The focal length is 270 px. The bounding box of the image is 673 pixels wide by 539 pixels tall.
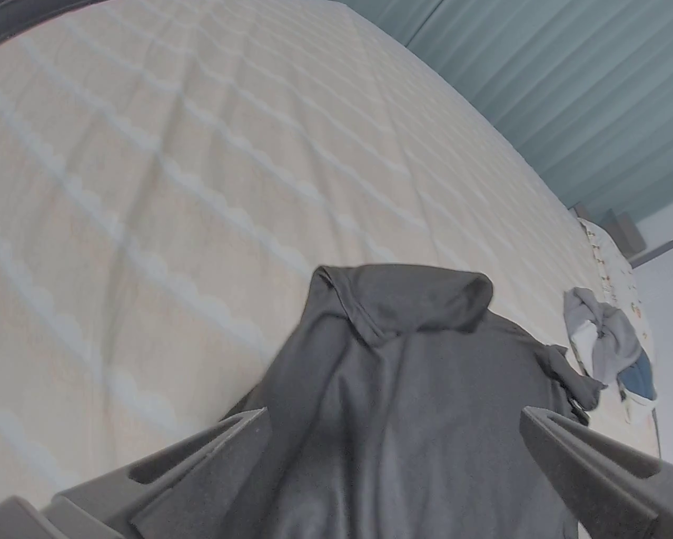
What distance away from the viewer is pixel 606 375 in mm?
346

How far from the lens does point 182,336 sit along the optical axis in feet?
0.572

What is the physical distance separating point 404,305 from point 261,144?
0.737ft

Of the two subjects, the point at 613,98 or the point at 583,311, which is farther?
the point at 613,98

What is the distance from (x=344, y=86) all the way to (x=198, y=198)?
0.359 meters

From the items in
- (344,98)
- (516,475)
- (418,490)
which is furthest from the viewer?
(344,98)

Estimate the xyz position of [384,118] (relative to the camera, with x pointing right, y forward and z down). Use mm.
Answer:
(76, 441, -265)

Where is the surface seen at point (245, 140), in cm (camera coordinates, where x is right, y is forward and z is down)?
(-10.0, 27.7, -13.6)

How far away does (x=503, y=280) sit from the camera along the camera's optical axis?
383 mm

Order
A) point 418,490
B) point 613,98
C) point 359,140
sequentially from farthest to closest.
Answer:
1. point 613,98
2. point 359,140
3. point 418,490

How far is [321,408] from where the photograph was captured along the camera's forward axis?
0.186 m

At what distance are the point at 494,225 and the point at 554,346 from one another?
0.812 feet

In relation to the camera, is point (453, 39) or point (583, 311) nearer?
point (583, 311)

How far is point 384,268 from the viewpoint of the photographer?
9.31 inches

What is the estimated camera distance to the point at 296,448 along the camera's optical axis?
0.161 m

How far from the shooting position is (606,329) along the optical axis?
0.392 metres

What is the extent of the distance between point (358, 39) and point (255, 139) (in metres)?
0.638

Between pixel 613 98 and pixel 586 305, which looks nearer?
pixel 586 305

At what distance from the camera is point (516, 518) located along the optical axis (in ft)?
0.612

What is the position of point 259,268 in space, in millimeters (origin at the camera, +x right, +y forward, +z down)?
(-62, 222, -1)

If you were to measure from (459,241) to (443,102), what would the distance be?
1.927ft

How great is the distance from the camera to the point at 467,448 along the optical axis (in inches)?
8.48

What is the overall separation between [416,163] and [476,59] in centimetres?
112.2
